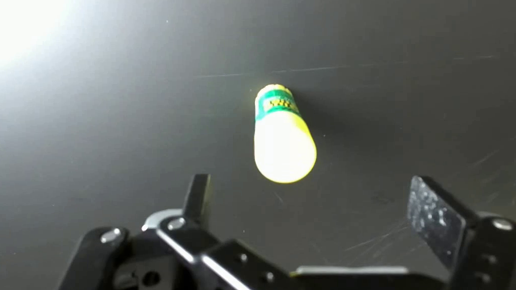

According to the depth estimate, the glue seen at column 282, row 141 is 18.6 centimeters from the camera.
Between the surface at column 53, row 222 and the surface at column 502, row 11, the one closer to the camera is the surface at column 502, row 11.
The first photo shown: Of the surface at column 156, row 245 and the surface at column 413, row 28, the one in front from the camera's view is the surface at column 156, row 245.
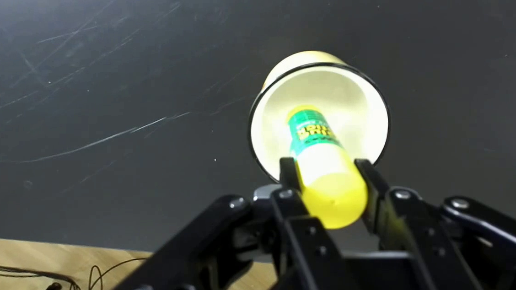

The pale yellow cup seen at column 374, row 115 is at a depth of 23.9 centimeters.
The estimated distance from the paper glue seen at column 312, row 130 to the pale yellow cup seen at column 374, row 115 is 7.5 centimeters.
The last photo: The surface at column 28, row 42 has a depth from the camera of 30.4 centimeters.
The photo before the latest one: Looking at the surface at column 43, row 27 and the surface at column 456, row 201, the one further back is the surface at column 43, row 27.
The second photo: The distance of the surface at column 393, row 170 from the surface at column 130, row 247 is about 30.6 centimeters.
